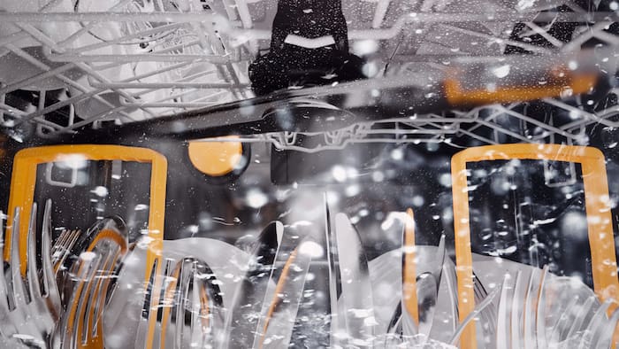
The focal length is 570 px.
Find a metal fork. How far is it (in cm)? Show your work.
Position in the image: (63, 247)
Endpoints: (54, 271), (72, 230)
Span in pixels = √((72 − 54)² + (271 − 230)²) = 45 px
Physical span ≈ 2.8 cm
Distance = focal length × physical span / span in pixels = 570 × 2.8 / 45 = 35.5 cm
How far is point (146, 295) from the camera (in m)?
0.35
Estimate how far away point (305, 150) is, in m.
0.35
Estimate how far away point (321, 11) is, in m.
0.34
